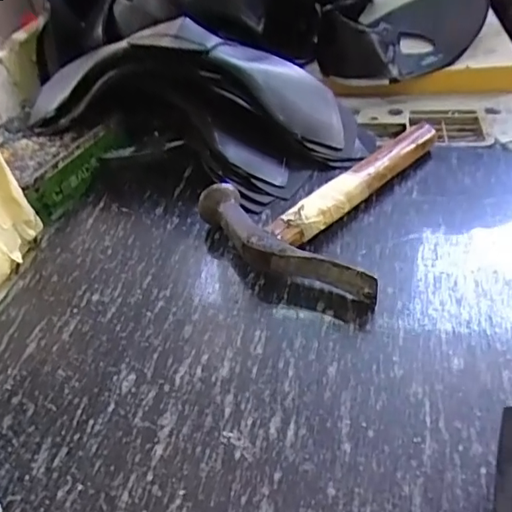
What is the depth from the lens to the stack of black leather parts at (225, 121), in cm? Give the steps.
Edges: (74, 60), (350, 165)
Actual span across the view ≈ 26.5 cm
Apparent span = √((350 − 74)² + (165 − 60)²) = 295 px
Focal length ≈ 530 px
Distance from the camera = focal length × actual span / apparent span = 530 × 26.5 / 295 = 47.6 cm
